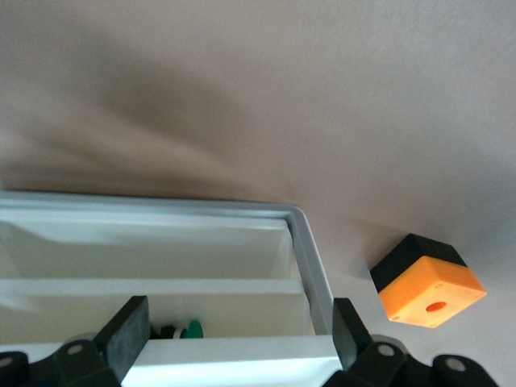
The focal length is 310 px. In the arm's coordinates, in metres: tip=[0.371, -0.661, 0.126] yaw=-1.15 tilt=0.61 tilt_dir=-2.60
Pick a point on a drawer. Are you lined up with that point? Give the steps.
Drawer: at (242, 355)
Where the gripper would land, going straight down: (233, 168)
Gap right in the image ≈ -0.001 m
Gap up in the image ≈ -0.026 m
Image right, in the arm's axes = (cos(yaw), sin(yaw)) = (cos(-1.15), sin(-1.15)) = (0.408, -0.913)
Image up, in the arm's axes = (-sin(yaw), cos(yaw)) = (0.913, 0.408)
Move = gap right × image right + gap up × image up = -0.001 × (0.408, -0.913) + (-0.026) × (0.913, 0.408) = (-0.024, -0.010) m
Goal = tip + move = (0.371, -0.661) + (-0.024, -0.010) = (0.347, -0.671) m
Length of the move = √((-0.024)² + (-0.010)²) = 0.026 m
Lined up (within 0.02 m)? 0.026 ≥ 0.02, so no
